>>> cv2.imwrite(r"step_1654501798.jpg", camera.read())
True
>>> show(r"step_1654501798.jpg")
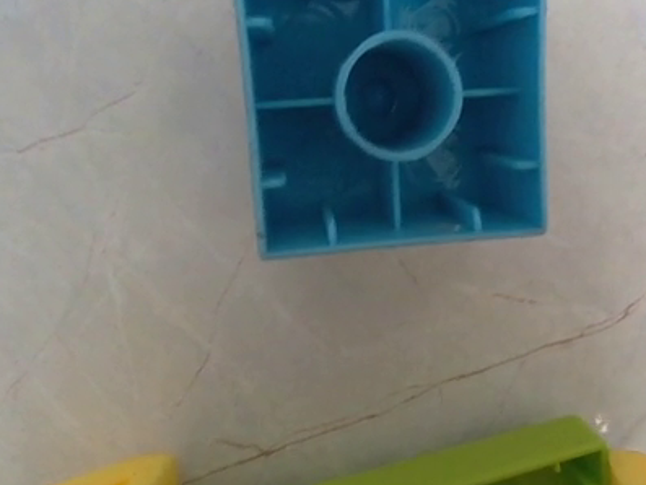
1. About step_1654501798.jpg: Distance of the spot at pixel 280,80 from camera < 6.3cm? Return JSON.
{"estimate": false}
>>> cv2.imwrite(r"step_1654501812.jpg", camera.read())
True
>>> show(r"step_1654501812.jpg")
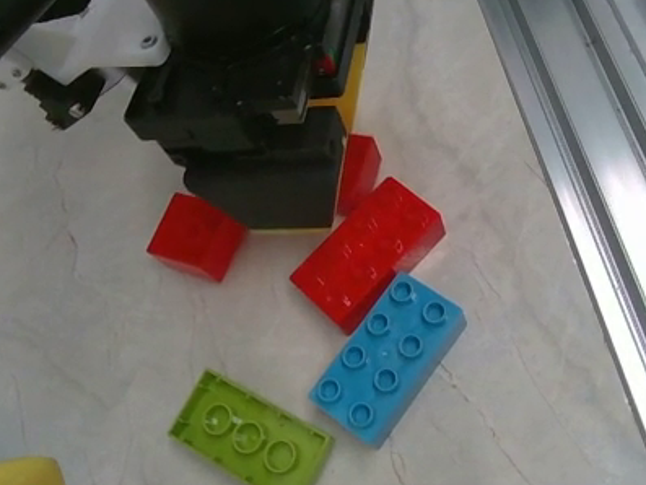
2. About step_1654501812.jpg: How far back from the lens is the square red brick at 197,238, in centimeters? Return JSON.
{"estimate_cm": 29.1}
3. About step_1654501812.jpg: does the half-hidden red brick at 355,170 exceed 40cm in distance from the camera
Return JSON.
{"estimate": false}
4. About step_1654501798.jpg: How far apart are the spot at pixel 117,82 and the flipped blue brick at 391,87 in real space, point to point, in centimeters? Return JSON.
{"estimate_cm": 3.6}
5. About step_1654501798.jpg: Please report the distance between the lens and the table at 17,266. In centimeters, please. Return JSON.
{"estimate_cm": 9.0}
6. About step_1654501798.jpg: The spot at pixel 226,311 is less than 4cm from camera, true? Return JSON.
{"estimate": false}
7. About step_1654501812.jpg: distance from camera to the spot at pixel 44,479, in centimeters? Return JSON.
{"estimate_cm": 9.1}
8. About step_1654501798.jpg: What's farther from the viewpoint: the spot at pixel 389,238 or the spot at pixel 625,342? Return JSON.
{"estimate": "spot at pixel 625,342"}
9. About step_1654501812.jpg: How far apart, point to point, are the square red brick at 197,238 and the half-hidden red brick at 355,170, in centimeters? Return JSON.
{"estimate_cm": 7.7}
